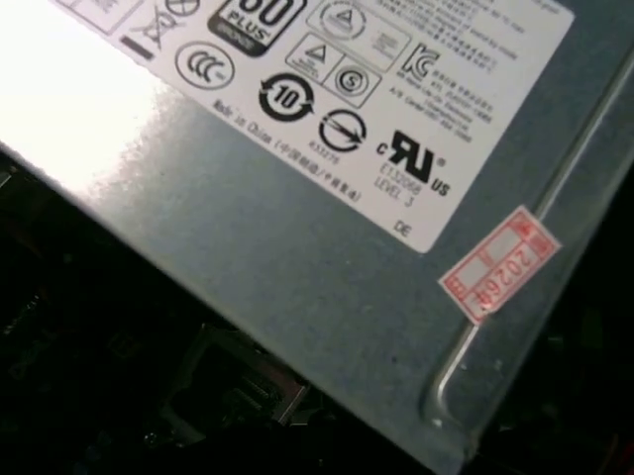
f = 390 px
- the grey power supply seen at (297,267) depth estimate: 45 millimeters
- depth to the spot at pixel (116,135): 47 millimeters
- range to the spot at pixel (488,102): 51 millimeters
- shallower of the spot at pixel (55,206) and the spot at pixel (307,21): The spot at pixel (307,21)
